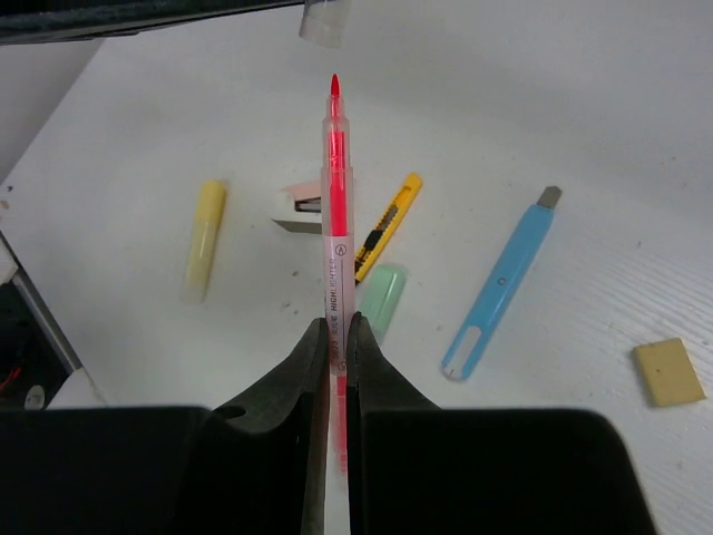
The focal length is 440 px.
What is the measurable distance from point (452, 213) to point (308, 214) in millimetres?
110

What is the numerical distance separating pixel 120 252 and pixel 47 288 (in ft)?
0.400

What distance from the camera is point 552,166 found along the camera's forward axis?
295 millimetres

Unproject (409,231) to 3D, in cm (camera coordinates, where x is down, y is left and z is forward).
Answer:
(-2.9, -3.8, 32.7)

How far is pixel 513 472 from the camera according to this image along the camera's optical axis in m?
0.031

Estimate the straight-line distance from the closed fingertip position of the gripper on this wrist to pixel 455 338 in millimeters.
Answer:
148

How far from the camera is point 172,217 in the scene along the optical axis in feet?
1.468

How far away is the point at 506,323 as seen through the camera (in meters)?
0.277

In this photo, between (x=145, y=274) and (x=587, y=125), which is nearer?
(x=587, y=125)

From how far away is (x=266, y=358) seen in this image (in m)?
0.347

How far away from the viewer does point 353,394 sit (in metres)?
0.084

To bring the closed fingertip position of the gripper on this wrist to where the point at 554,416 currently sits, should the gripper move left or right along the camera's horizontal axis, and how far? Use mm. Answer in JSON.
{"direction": "right", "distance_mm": 20}

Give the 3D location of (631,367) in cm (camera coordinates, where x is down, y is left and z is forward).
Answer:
(5.3, -15.1, 24.1)

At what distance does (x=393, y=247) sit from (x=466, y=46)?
0.179m

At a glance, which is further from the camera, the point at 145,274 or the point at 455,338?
the point at 145,274

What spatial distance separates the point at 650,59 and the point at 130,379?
485 millimetres

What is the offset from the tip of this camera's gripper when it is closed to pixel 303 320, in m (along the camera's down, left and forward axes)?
(0.019, 0.038, 0.194)

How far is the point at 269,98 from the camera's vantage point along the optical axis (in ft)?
1.442

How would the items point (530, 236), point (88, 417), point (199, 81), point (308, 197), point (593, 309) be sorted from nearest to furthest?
point (88, 417), point (593, 309), point (530, 236), point (308, 197), point (199, 81)

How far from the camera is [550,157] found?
29.7 cm

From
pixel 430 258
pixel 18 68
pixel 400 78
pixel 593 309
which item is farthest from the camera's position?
pixel 18 68

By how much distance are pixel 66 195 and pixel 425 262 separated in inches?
19.16

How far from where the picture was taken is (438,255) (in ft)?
1.020

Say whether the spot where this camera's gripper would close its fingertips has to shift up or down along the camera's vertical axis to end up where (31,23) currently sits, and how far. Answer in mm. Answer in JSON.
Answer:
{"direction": "up", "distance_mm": 73}

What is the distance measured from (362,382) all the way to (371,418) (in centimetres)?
5.6

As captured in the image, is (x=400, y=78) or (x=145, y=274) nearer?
(x=400, y=78)

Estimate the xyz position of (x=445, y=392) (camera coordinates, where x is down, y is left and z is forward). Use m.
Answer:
(0.078, -0.055, 0.281)
